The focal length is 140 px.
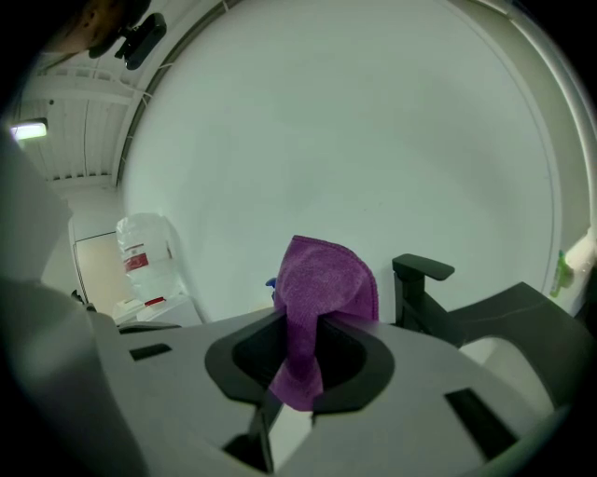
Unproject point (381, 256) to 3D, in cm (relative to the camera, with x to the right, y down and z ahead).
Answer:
(16.5, 3.7, 26.4)

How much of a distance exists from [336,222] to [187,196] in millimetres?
565

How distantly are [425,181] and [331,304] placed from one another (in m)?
0.290

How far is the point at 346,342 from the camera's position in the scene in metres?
0.062

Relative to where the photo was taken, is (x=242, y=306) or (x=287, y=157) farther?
(x=242, y=306)

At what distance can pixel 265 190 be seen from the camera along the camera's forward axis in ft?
1.073

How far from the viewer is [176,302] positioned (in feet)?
1.743

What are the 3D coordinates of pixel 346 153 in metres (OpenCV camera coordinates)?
(0.092, -0.169, 0.247)

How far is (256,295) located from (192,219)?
0.379 meters

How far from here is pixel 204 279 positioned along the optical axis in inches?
20.12

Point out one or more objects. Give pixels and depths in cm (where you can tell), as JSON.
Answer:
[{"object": "cloth", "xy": [323, 279], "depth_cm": 9.5}, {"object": "water jug", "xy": [145, 250]}]

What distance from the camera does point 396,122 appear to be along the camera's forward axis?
19.6cm

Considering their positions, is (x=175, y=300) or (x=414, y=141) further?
(x=175, y=300)

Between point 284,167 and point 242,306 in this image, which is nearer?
point 284,167

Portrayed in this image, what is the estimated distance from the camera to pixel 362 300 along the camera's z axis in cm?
10.0

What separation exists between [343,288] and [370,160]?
0.255m

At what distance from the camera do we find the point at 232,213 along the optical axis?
0.381m

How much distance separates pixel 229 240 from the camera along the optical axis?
40.8 cm
